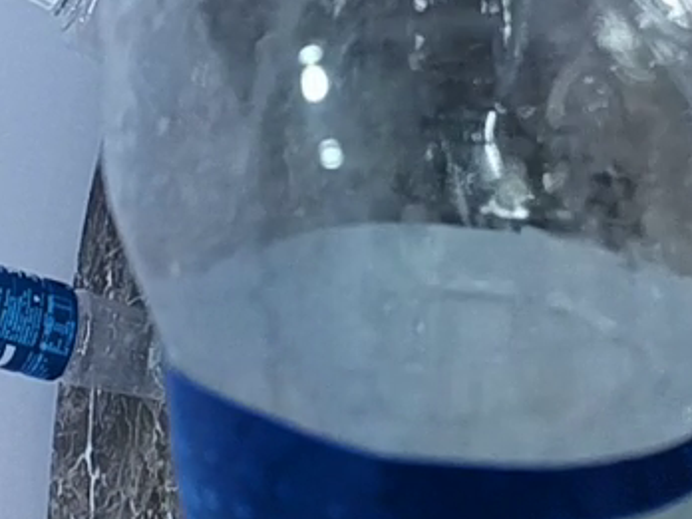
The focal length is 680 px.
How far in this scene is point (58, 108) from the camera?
2.395ft

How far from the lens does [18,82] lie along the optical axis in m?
0.69

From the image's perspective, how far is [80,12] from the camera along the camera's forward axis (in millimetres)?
474

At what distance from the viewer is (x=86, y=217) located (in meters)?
0.70

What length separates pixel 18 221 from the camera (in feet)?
2.20

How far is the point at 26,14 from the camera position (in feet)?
2.33

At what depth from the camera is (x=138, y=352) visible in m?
0.45

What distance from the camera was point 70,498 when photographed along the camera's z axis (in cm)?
56.7
